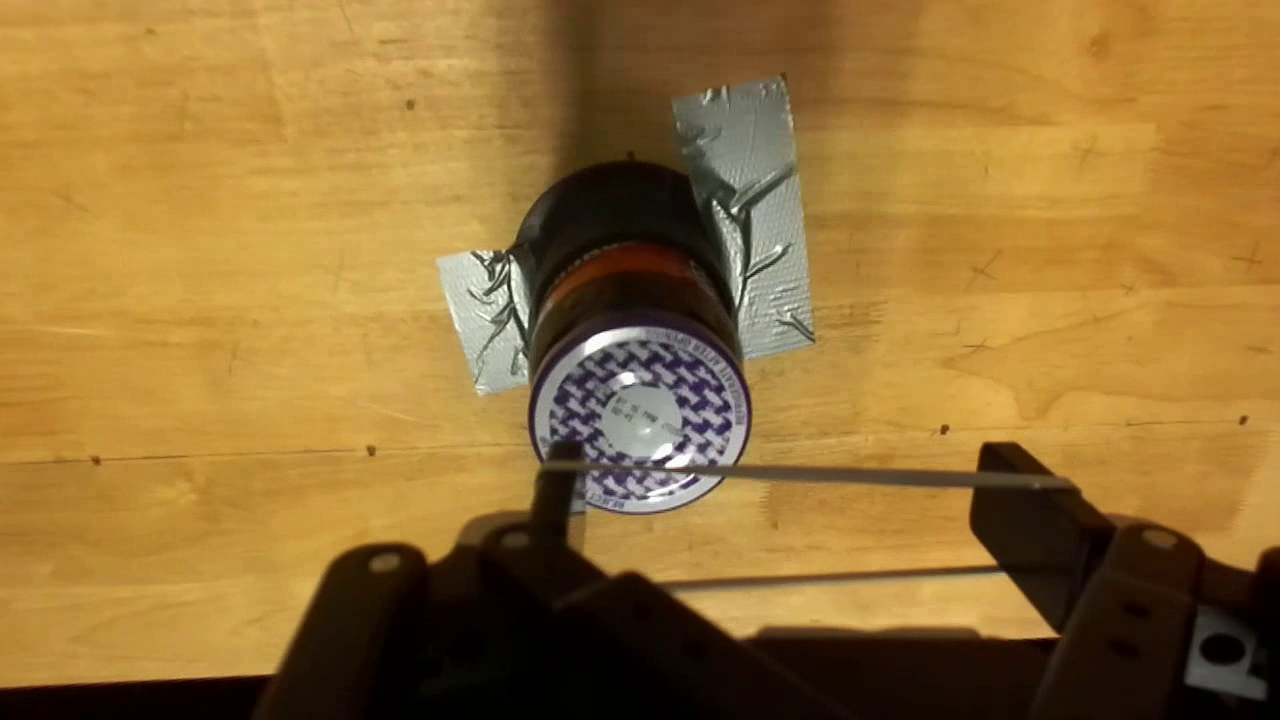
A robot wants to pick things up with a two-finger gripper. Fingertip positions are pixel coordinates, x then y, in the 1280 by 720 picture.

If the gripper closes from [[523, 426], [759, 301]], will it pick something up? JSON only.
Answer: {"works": true}

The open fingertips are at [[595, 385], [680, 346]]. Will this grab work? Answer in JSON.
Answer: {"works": false, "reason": "too_narrow"}

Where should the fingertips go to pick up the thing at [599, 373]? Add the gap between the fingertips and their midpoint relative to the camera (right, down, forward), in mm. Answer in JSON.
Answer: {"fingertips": [[501, 371], [769, 338]], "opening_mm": 87, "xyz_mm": [-3, -3, 235]}

